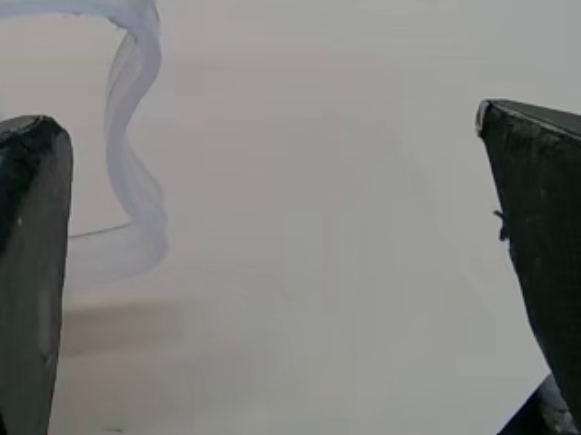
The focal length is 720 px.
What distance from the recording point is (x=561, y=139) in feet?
0.27

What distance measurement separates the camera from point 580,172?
0.08 m

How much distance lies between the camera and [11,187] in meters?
0.07

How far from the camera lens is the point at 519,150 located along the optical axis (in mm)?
93

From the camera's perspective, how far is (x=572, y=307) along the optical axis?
0.08m

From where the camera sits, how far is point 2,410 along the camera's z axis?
61 millimetres
